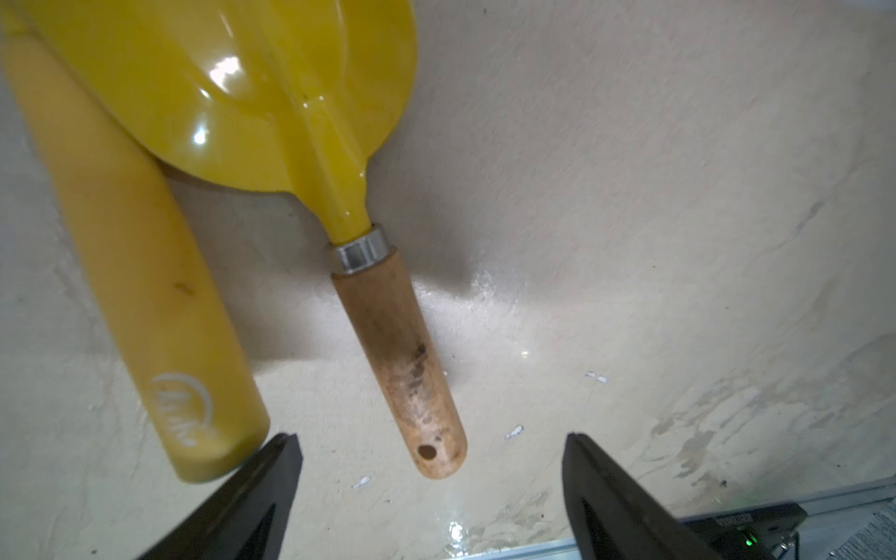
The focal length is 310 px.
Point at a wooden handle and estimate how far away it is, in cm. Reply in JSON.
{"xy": [397, 359], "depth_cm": 9.4}
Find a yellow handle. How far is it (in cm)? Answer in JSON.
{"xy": [145, 271], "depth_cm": 7.0}
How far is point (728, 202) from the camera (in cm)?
12.9
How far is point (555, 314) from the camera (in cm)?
13.3
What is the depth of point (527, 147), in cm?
10.0
